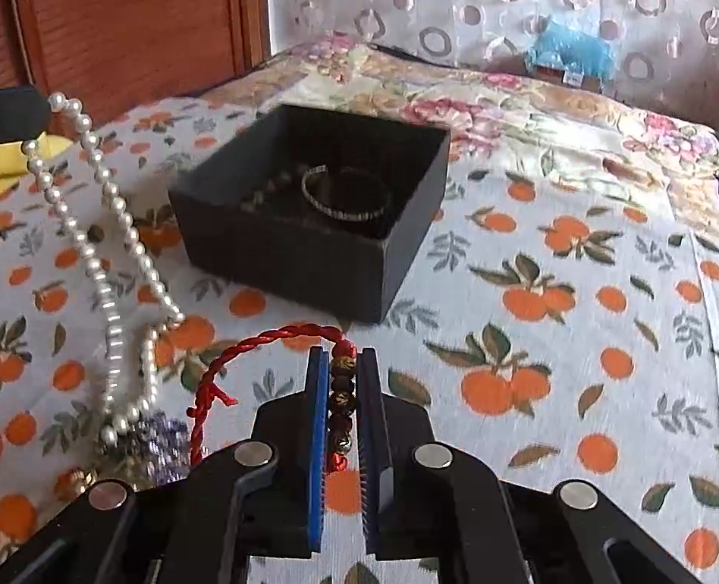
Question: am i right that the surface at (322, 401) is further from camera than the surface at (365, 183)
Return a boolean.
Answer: False

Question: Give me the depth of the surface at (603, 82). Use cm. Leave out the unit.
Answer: 159.4

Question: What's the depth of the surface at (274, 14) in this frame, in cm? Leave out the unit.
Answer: 208.7

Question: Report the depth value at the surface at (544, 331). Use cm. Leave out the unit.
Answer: 24.0

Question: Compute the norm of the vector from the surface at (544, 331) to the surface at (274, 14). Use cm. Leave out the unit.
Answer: 241.2

